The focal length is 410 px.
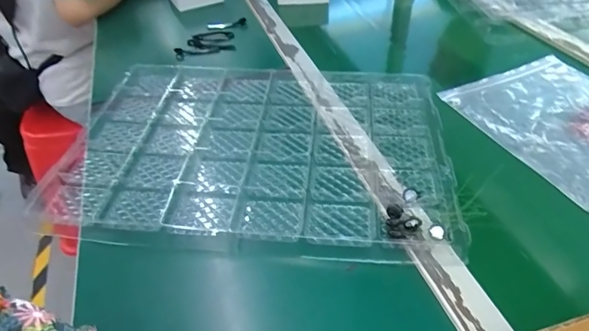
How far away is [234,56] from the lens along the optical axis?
75.8cm

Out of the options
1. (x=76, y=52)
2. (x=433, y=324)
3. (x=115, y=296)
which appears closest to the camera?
(x=433, y=324)

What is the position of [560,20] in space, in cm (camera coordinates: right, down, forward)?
(52.0, -28.3, 80.5)

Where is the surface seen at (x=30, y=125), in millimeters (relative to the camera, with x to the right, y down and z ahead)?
(-717, -109, 1117)

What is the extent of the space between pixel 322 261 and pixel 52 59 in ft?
3.12

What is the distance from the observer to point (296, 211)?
0.43 m

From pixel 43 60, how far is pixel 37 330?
95.7 centimetres

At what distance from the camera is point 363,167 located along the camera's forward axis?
18.86 inches

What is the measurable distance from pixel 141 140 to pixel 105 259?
176 mm

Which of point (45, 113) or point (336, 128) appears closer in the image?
point (336, 128)

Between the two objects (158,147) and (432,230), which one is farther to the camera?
(158,147)

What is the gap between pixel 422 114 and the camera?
537mm

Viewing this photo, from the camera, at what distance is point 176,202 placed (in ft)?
1.46

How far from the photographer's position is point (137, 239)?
41.1 cm

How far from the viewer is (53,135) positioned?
3.700 ft

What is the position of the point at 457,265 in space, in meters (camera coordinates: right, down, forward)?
(0.150, 0.092, 0.379)

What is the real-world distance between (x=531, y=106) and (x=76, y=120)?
41.75 inches

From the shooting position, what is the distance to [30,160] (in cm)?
116.1

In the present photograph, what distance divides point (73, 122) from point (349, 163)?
92.0cm

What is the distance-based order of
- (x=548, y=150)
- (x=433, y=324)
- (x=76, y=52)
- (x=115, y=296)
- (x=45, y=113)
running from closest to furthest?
(x=433, y=324) → (x=115, y=296) → (x=548, y=150) → (x=76, y=52) → (x=45, y=113)

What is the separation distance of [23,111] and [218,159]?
89.3cm

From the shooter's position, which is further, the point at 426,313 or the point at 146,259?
the point at 146,259

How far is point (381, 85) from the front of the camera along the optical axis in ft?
1.99
